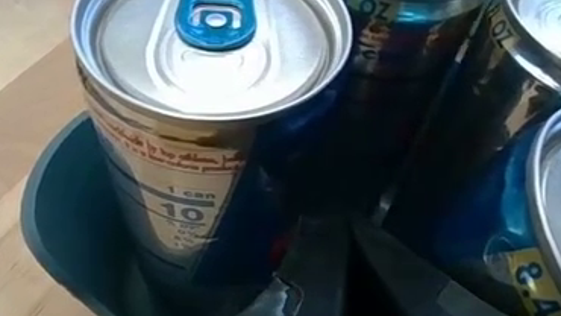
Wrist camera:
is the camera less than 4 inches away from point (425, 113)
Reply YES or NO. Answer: NO
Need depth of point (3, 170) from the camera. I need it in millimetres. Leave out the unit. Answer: 224
